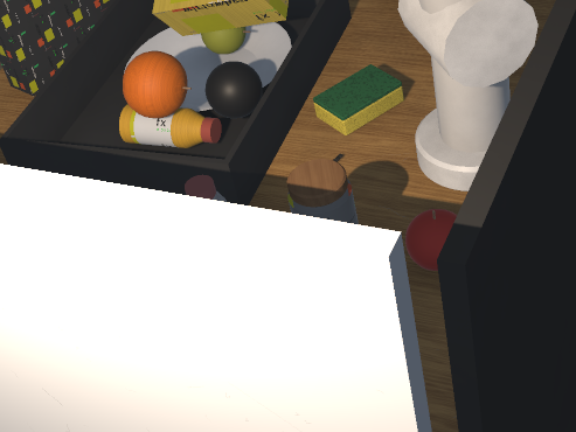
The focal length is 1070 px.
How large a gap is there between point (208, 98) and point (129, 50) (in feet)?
0.898

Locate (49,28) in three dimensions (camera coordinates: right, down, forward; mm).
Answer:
(-320, -252, 1432)

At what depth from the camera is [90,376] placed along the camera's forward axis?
0.812 metres

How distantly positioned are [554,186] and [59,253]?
18.07 inches

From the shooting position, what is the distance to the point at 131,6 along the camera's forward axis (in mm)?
1480

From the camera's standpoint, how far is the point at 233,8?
1312mm

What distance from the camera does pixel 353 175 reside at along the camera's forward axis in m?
1.207

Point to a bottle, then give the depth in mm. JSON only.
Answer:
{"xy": [168, 129], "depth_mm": 1268}

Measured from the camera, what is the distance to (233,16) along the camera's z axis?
1334mm

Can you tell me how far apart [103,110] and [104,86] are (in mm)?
54

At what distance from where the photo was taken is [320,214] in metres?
1.036

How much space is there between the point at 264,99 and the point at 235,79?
5.0 centimetres

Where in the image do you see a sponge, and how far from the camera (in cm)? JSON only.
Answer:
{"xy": [359, 99], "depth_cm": 126.2}

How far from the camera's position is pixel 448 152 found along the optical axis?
115.2cm

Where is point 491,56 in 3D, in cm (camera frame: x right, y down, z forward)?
(19.9, -15.6, 104.7)

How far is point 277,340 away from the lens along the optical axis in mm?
674
